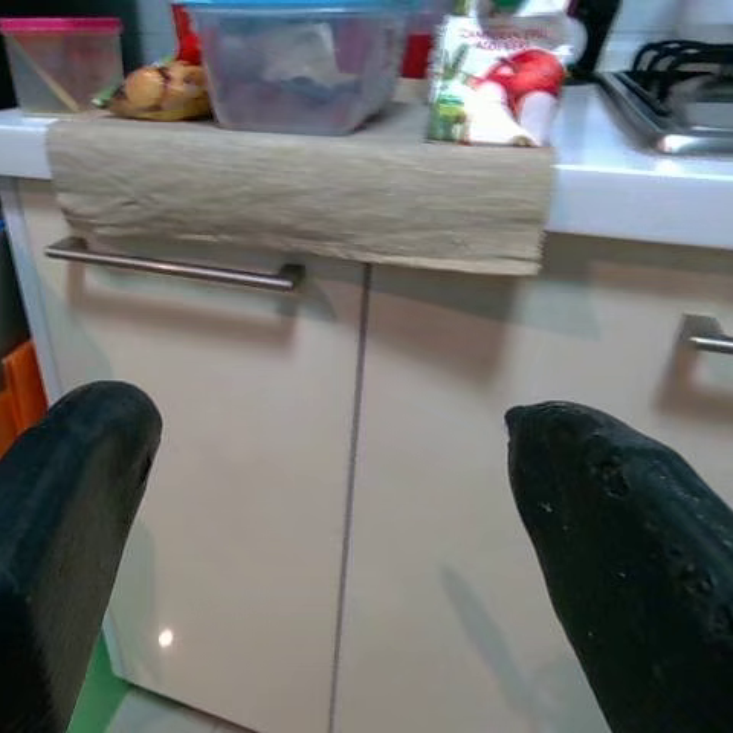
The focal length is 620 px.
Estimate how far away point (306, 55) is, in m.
0.382
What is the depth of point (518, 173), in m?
0.328
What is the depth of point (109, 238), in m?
0.472
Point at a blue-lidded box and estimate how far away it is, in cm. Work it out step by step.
Pixel: (303, 67)
Endpoints: (206, 67), (399, 67)
Apparent size = 399 - 206 = 193 px
True size: about 12.9 cm
Depth = focal length * true size / apparent size = 620 * 12.9 / 193 = 41.4 cm
